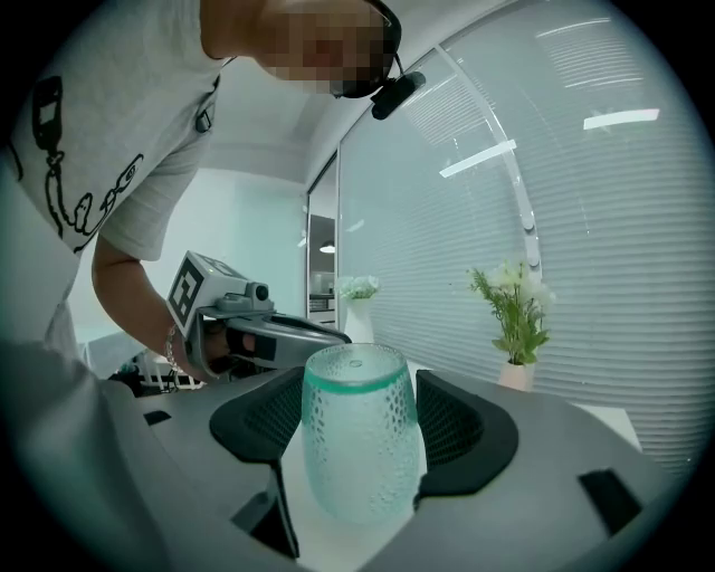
<question>Locate the cup and estimate the distance from the camera (m). Don't guess: give null if it isn't shown.</question>
<answer>column 355, row 430, 0.060 m</answer>
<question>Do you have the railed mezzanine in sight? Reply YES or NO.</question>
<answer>NO</answer>
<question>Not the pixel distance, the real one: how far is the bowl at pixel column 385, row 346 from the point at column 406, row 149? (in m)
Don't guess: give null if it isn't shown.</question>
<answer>null</answer>
